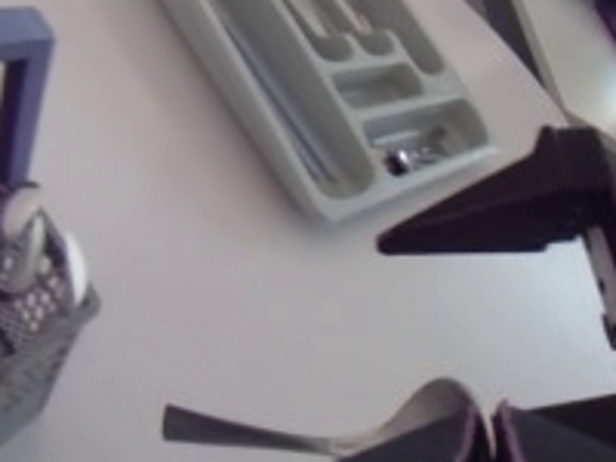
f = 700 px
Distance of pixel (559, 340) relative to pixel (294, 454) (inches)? 12.8 in
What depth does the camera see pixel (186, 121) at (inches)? 21.0 in
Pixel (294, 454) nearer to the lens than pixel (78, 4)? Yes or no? yes
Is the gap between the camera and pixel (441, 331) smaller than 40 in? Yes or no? yes
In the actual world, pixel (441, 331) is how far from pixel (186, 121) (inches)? 10.3 in
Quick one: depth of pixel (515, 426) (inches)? 3.4 in
